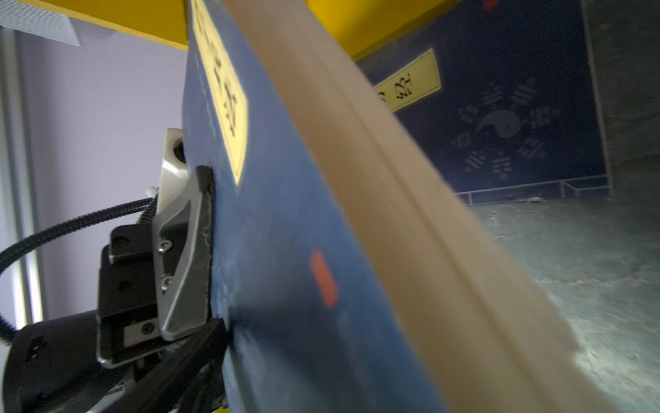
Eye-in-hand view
<question>To get the blue board at [505, 129] out of the picture by the longest sideways route, do I slide it left or right?</question>
<answer>left</answer>
<question>If the blue board at [505, 129] were dragged vertically to the bottom of the photo, would the bottom-right quarter contain it?</question>
<answer>yes</answer>
<question>From the camera's view, which way should the gripper move to reach the small yellow label at [413, 82]: right or left?</question>
<answer>right</answer>
